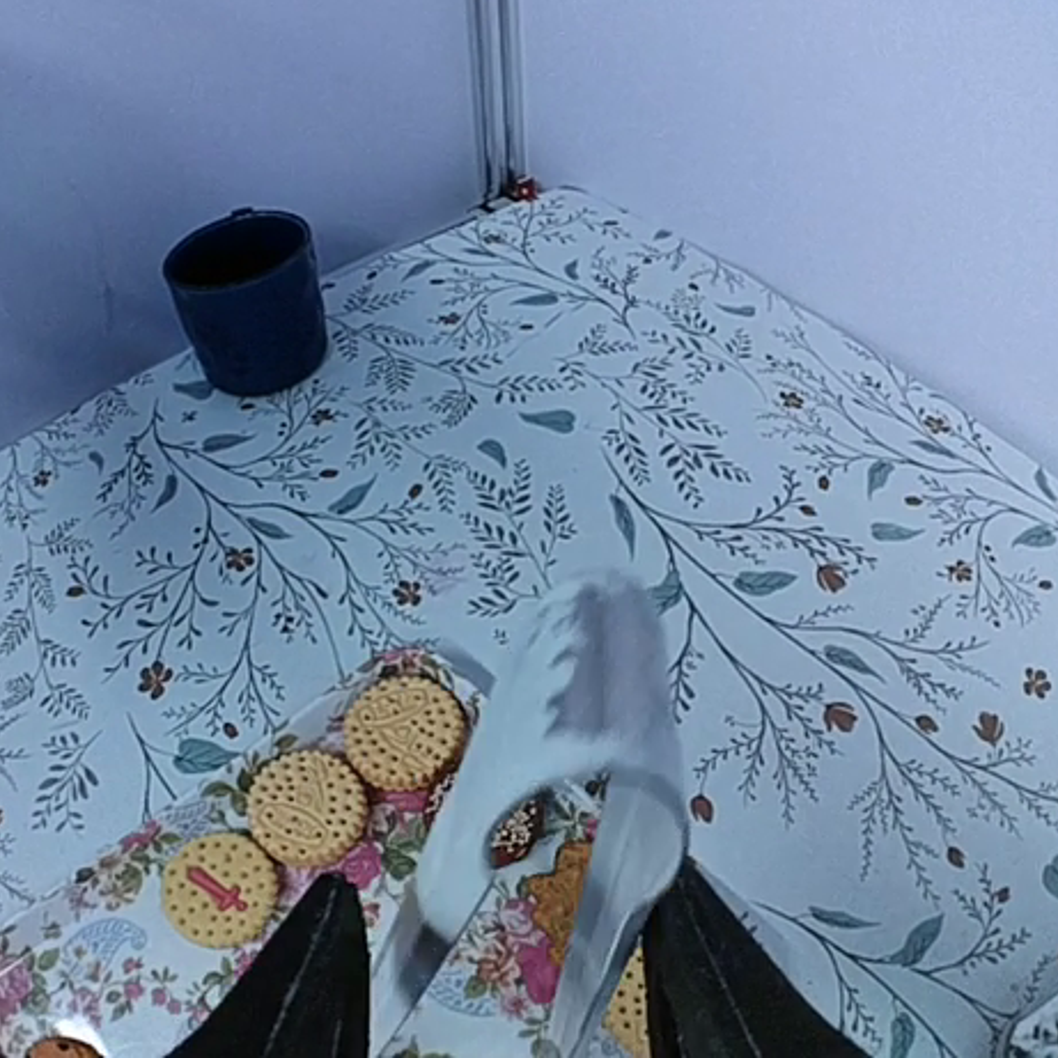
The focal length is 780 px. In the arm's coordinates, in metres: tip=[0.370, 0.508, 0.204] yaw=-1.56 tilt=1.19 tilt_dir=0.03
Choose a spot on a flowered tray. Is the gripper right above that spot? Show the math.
Flowered tray: pixel (90, 967)
Spot straight below the gripper: (535, 1021)
Offset right in the image ≈ -0.173 m
Offset up in the image ≈ 0.009 m
Image right, in the arm's axes = (cos(yaw), sin(yaw)) = (cos(-1.56), sin(-1.56)) = (0.011, -1.000)
Image up, in the arm's axes = (-sin(yaw), cos(yaw)) = (1.000, 0.011)
Move = offset right × image right + offset up × image up = -0.173 × (0.011, -1.000) + 0.009 × (1.000, 0.011) = (0.007, 0.173) m
Goal = tip + move = (0.370, 0.508) + (0.007, 0.173) = (0.377, 0.681) m
Length of the move = √(0.007² + 0.173²) = 0.173 m
Lined up (within 0.02 m)? 0.173 ≥ 0.02, so no
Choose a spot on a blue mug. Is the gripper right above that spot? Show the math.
Blue mug: pixel (265, 294)
Spot straight below the gripper: (535, 1021)
Offset right in the image ≈ -0.127 m
Offset up in the image ≈ 0.336 m
Image right, in the arm's axes = (cos(yaw), sin(yaw)) = (cos(-1.56), sin(-1.56)) = (0.011, -1.000)
Image up, in the arm's axes = (-sin(yaw), cos(yaw)) = (1.000, 0.011)
Move = offset right × image right + offset up × image up = -0.127 × (0.011, -1.000) + 0.336 × (1.000, 0.011) = (0.335, 0.131) m
Goal = tip + move = (0.370, 0.508) + (0.335, 0.131) = (0.705, 0.639) m
Length of the move = √(0.335² + 0.131²) = 0.360 m
Lined up (within 0.02 m)? 0.360 ≥ 0.02, so no
